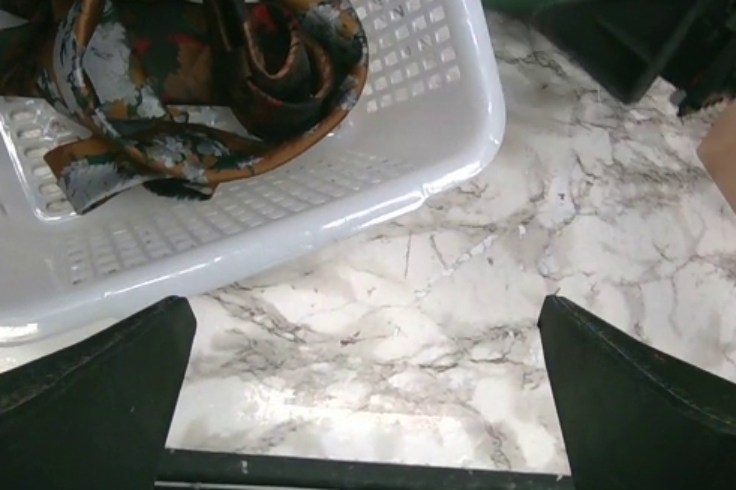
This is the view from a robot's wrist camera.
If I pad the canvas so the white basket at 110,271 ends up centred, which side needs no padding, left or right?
Right.
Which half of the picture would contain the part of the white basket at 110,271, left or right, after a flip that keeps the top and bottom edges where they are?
Right.
